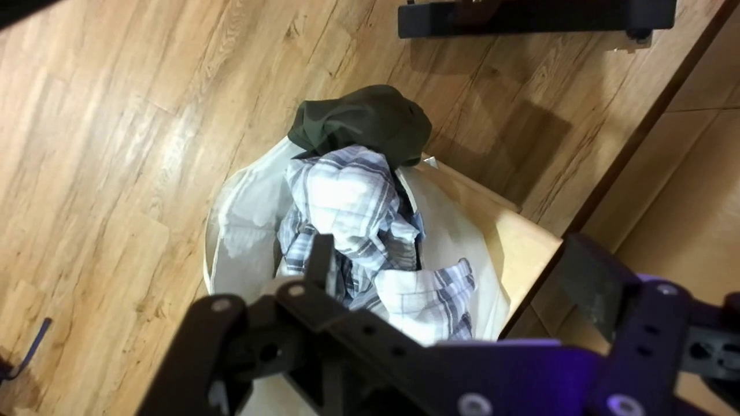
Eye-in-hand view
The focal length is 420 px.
<question>Which one is deeper in the image, the laundry bag seen at [248, 219] or the wooden tabletop seen at [522, 242]?</question>
<answer>the wooden tabletop</answer>
<question>how far between the dark olive cloth seen at [376, 119] and the laundry bag seen at [248, 219]</question>
<answer>20.7 cm</answer>
<question>I want the one farther from the camera, the floor seen at [115, 173] or the checkered shirt seen at [350, 199].</question>
<answer>the floor</answer>
<question>Give the depth of the dark olive cloth seen at [376, 119] relative to the camera.</question>
<answer>44.8 cm</answer>
<question>Give me the range from the camera to the spot at [96, 81].</question>
<answer>126.5 cm</answer>
<question>How far away from the viewer does the spot at [492, 175] sit?</question>
<answer>117.5 cm</answer>
<question>How far does the camera sit from the spot at [251, 31]?</question>
<answer>117.2 cm</answer>
<question>I want the depth gap: how far behind the spot at [639, 173] is the spot at [181, 88]?</question>
<answer>25.0 cm</answer>
